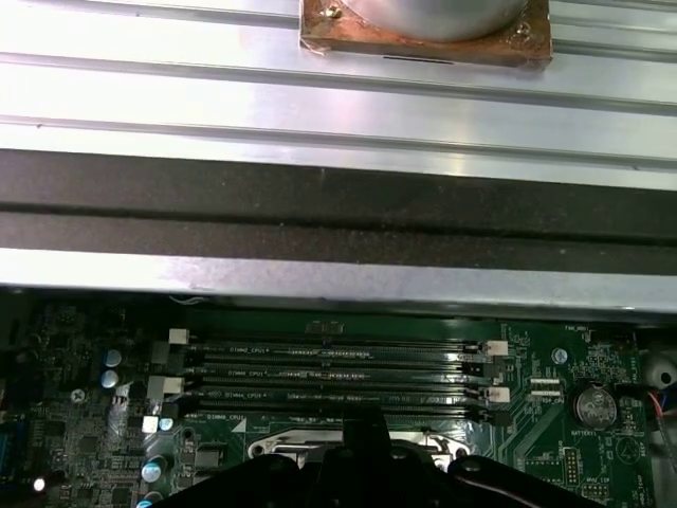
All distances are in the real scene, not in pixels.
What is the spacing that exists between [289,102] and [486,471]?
0.217 m

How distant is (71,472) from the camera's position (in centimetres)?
18.1

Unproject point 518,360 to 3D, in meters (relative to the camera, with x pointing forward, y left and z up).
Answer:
(0.207, -0.090, -0.050)

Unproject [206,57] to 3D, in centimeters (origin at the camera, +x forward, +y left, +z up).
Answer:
(25.0, 8.0, 12.1)

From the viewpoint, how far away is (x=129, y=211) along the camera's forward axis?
2.20 inches

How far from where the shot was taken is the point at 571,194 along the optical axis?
0.199ft

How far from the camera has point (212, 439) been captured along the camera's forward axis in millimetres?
188

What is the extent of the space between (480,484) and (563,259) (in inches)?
2.43

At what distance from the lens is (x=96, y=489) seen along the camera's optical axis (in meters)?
0.181

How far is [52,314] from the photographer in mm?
194

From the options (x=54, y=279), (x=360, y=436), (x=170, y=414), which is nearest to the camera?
(x=54, y=279)

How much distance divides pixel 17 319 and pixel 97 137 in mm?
108

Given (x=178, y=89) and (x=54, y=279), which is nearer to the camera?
(x=54, y=279)

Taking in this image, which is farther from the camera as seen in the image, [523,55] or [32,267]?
[523,55]

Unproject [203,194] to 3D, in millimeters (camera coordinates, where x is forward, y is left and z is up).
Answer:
(56, 18, 9)

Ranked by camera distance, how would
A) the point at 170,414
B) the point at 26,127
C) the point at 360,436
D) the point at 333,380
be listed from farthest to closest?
the point at 26,127 > the point at 333,380 > the point at 170,414 > the point at 360,436

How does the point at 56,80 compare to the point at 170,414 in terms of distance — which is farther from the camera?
the point at 56,80

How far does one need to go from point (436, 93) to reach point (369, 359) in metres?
0.167

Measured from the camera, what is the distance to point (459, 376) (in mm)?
200

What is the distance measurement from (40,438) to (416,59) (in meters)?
0.283

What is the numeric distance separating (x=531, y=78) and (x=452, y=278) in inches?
10.18

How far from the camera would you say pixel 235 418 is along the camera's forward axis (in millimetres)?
191

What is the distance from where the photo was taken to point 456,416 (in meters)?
0.197
